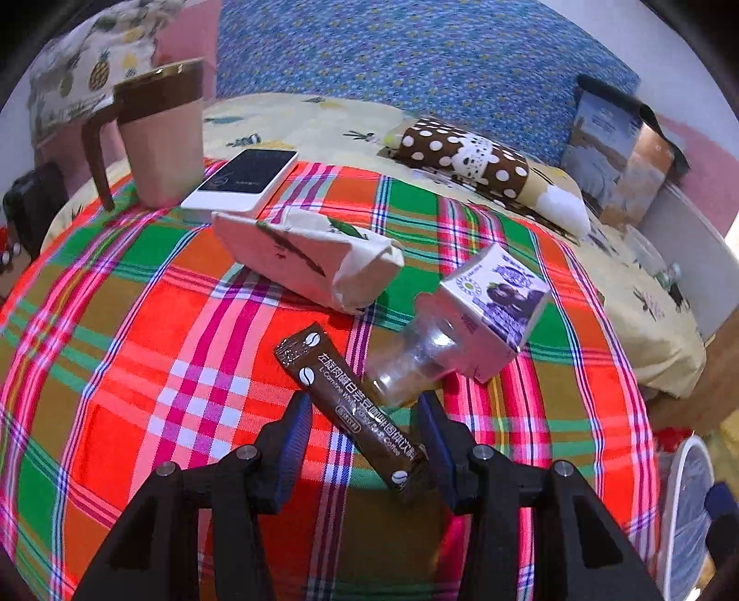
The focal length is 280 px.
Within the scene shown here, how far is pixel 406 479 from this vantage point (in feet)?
0.334

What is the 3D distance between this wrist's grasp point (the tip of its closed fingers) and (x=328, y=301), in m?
0.051

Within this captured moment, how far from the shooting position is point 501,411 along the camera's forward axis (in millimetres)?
132

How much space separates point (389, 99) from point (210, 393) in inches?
48.90

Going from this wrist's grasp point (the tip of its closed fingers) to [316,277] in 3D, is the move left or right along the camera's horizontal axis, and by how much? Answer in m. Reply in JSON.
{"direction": "left", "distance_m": 0.023}

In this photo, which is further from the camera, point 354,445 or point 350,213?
point 350,213

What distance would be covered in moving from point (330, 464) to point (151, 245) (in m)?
0.187

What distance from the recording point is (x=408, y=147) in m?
0.500

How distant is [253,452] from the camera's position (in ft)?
0.239

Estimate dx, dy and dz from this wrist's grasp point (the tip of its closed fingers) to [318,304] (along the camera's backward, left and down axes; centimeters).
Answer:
(-1.9, 2.5, -4.6)

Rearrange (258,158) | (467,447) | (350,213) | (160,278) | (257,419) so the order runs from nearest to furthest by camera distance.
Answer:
1. (467,447)
2. (257,419)
3. (160,278)
4. (350,213)
5. (258,158)

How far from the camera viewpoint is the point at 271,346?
0.131 meters

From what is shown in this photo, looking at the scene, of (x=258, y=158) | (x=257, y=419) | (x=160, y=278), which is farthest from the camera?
(x=258, y=158)

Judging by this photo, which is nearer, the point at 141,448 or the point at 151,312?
the point at 141,448

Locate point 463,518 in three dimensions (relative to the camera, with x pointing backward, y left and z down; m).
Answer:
(-0.097, -0.042, 0.083)

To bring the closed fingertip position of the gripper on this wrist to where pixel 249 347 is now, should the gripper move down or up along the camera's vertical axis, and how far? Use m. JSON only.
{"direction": "up", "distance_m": 0.024}

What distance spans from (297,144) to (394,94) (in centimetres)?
69.6

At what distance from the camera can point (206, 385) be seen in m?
0.112

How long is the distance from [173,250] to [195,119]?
5.67 inches

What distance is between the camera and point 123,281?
0.133 metres

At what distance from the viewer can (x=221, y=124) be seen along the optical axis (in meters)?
0.587

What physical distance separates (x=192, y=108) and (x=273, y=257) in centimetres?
19.8

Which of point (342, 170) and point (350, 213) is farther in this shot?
point (342, 170)

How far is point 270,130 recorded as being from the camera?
0.566m

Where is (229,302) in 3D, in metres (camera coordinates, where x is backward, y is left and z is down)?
(-0.141, 0.074, -0.012)

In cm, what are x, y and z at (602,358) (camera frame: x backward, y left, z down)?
(-16.5, -18.4, 2.6)

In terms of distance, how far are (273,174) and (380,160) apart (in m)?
0.391
